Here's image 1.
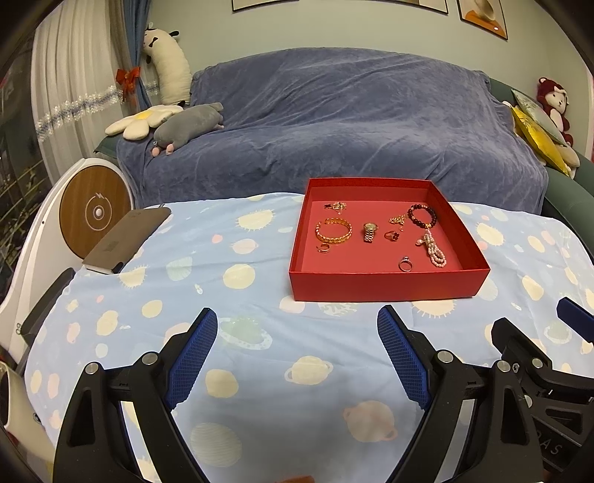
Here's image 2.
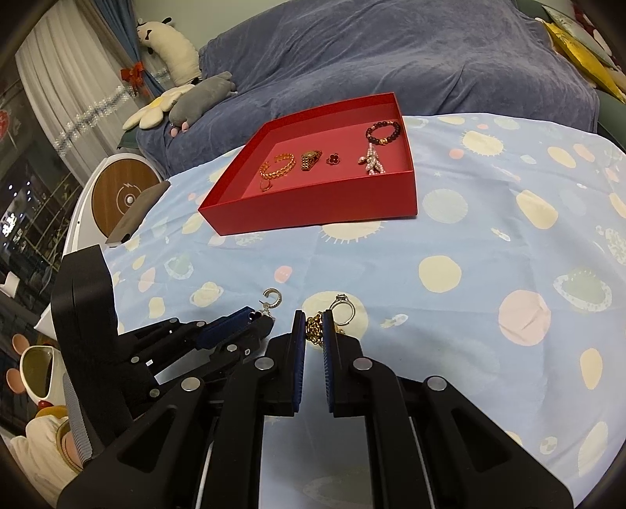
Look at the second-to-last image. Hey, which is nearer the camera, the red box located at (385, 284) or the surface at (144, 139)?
red box located at (385, 284)

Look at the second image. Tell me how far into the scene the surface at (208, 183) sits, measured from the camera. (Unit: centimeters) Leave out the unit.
42.1

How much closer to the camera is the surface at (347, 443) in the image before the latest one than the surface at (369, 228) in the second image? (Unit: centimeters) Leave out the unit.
8.0

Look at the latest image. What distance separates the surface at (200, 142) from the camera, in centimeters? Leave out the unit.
94.1

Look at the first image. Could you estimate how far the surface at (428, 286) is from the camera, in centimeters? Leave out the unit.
22.5

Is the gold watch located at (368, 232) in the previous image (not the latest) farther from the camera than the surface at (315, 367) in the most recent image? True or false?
true

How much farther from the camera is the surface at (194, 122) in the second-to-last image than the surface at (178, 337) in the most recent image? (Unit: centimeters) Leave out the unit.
83.0

